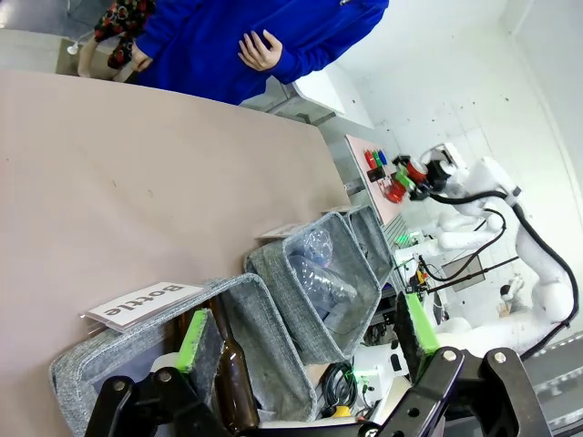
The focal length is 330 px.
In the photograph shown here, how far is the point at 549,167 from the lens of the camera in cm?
247.5

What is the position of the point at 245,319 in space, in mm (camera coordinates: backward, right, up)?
(-441, -64, -132)

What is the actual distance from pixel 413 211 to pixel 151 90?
300.2 cm

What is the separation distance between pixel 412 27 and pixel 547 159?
5.896ft

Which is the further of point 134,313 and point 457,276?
point 457,276

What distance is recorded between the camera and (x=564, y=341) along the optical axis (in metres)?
2.388

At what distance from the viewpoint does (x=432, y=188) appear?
0.803m

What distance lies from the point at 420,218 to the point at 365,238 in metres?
2.294

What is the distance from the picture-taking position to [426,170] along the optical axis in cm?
80.6

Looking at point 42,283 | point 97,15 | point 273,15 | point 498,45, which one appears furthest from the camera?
point 498,45

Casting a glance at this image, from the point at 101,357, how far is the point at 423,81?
3.483 meters

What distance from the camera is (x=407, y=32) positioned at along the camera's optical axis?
2526 mm

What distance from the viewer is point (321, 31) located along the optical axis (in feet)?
2.378

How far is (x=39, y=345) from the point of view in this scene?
0.743 ft

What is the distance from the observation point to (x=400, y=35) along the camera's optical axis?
2567 millimetres

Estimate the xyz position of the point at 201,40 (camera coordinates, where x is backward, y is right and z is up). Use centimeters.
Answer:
(-72.1, -22.5, 45.8)

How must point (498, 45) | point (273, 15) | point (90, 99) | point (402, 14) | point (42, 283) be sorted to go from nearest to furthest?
point (42, 283), point (90, 99), point (273, 15), point (402, 14), point (498, 45)

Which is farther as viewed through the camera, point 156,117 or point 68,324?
point 156,117

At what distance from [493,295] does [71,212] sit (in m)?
3.303

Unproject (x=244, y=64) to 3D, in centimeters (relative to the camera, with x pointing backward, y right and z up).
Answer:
(-76.6, -11.9, 40.3)

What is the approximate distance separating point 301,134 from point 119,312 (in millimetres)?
815

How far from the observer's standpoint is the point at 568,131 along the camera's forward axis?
222.4cm
